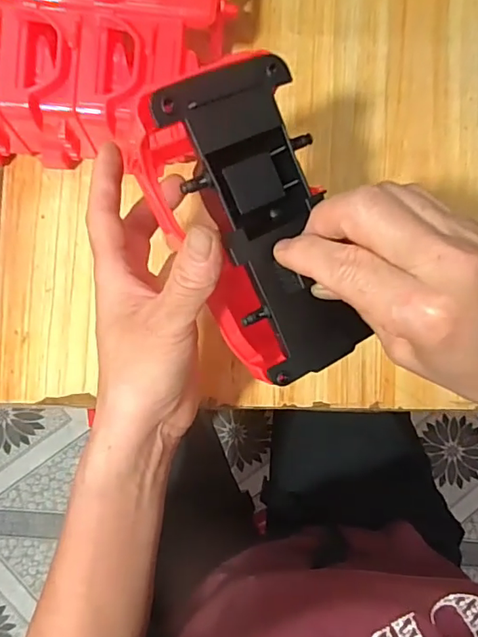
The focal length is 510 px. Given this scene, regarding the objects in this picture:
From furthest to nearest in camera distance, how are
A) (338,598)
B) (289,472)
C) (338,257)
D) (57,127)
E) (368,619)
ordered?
(289,472), (57,127), (338,598), (368,619), (338,257)

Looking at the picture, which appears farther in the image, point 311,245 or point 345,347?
point 345,347

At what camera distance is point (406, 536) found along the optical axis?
0.423 meters

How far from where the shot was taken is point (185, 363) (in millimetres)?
266

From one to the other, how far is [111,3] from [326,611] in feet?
1.307

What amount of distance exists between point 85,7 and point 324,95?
0.592ft

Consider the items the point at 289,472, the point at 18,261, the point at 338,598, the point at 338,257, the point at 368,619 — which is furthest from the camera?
the point at 289,472

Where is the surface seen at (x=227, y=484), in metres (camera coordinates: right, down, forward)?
(-0.011, 0.174, 0.517)

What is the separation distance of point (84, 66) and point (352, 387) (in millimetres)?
283

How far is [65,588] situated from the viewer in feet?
0.922

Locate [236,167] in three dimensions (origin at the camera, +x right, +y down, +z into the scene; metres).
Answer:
(0.000, -0.073, 0.267)

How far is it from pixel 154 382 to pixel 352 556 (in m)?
0.264

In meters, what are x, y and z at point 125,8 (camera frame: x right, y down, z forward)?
(-0.071, -0.197, 0.366)

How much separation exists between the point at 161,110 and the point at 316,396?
22.5 cm

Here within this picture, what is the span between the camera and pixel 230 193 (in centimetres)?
26.3

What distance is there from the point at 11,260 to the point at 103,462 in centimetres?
21.1

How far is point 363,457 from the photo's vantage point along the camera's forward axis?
0.453 meters

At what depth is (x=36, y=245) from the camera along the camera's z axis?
0.411 metres

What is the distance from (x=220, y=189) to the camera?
256 mm

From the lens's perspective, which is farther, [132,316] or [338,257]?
[132,316]

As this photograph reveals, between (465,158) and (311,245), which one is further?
(465,158)

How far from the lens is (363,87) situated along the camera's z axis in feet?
1.420

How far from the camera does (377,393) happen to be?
14.98 inches
